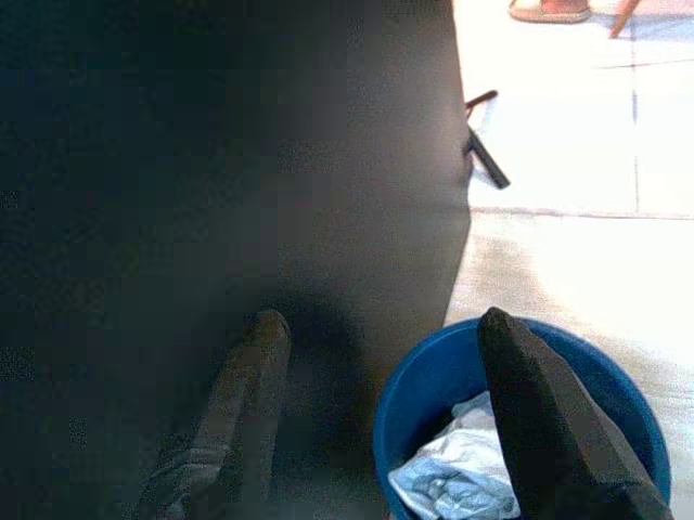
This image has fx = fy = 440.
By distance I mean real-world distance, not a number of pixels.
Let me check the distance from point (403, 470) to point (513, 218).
0.592 meters
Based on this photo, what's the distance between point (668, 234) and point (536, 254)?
0.227 meters
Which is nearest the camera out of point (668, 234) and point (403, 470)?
point (403, 470)
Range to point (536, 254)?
0.831 meters
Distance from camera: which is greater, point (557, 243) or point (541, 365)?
point (557, 243)
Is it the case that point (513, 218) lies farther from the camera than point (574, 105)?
no
